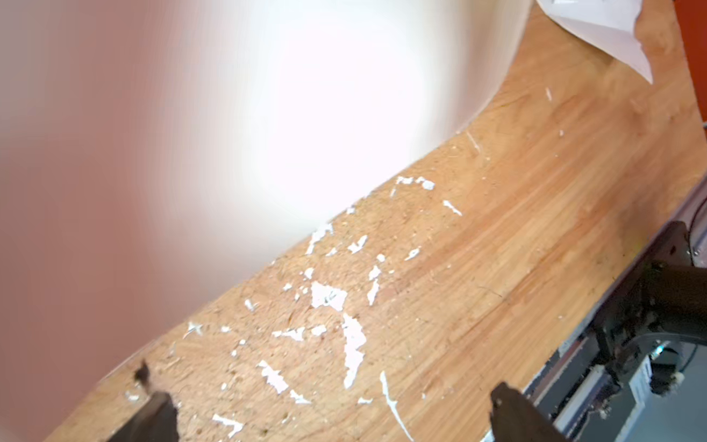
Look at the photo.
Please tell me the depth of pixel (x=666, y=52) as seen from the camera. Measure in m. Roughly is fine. 0.45 m
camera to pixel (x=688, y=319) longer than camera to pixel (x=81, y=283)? yes
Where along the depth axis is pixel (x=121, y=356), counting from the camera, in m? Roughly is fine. 0.15 m
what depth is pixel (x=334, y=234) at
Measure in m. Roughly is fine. 0.21 m
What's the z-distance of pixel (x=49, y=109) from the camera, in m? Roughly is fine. 0.14 m
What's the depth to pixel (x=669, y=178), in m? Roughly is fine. 0.44 m
